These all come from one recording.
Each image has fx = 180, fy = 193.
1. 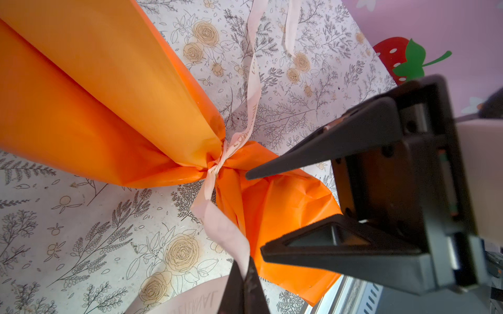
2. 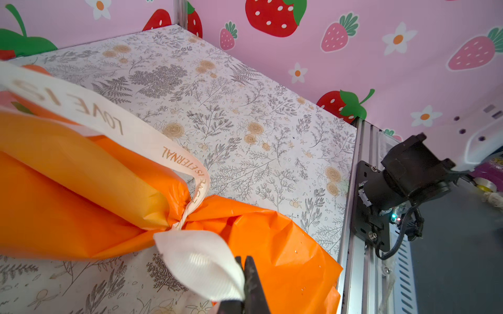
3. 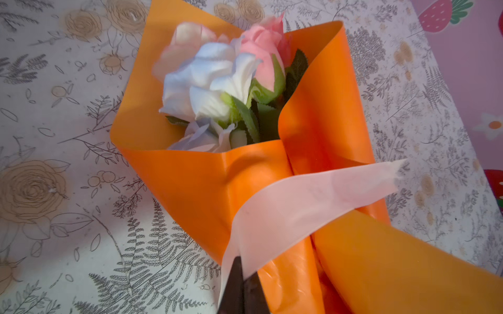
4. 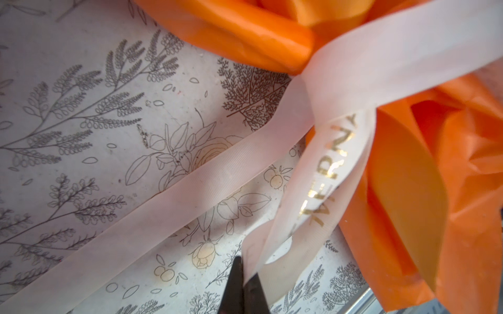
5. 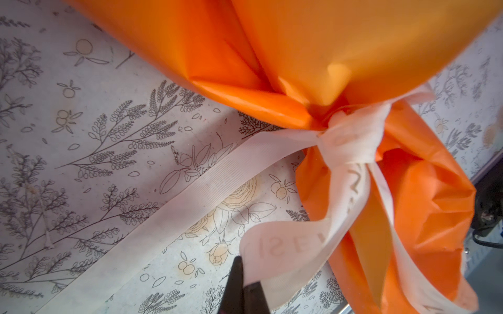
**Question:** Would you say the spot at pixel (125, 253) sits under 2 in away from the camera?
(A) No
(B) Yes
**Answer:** (A) No

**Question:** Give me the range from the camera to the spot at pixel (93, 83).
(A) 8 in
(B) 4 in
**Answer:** (B) 4 in

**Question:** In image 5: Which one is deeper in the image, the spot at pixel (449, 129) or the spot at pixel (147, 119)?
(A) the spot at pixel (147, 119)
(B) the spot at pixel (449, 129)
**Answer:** (B) the spot at pixel (449, 129)

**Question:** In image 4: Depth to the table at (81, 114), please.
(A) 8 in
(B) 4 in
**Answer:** (B) 4 in

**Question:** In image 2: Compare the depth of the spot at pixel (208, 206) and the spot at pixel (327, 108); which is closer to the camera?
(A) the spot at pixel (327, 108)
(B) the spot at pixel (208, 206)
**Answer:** (B) the spot at pixel (208, 206)

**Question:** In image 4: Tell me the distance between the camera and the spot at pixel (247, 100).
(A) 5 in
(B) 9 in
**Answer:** (A) 5 in

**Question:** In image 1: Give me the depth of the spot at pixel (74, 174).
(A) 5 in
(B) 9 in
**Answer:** (A) 5 in

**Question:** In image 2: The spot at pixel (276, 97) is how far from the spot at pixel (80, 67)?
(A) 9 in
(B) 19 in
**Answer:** (B) 19 in

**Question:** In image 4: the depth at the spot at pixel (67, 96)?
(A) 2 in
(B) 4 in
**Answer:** (B) 4 in

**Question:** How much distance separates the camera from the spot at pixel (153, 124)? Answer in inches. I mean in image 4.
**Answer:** 4 in

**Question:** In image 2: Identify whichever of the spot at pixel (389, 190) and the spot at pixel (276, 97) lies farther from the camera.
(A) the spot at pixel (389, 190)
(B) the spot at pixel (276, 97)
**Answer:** (B) the spot at pixel (276, 97)

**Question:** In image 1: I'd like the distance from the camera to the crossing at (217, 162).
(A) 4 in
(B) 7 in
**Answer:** (B) 7 in

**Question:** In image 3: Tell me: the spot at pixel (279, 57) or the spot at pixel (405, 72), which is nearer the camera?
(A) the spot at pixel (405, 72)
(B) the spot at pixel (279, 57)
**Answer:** (B) the spot at pixel (279, 57)

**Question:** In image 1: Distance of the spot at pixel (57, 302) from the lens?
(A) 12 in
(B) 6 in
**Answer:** (B) 6 in

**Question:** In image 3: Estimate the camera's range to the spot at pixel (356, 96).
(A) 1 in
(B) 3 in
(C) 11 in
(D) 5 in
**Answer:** (D) 5 in

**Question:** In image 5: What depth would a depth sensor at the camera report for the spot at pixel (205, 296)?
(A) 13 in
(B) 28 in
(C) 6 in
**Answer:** (C) 6 in

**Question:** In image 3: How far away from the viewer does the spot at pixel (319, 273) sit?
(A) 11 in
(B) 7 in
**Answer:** (B) 7 in

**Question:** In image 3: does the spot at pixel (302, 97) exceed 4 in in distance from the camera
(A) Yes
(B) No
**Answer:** (A) Yes

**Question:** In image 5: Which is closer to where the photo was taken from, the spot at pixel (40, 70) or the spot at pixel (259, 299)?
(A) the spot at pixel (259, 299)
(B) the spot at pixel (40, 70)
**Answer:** (A) the spot at pixel (259, 299)

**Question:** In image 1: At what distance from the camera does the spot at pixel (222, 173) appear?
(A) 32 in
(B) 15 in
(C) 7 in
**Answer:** (C) 7 in

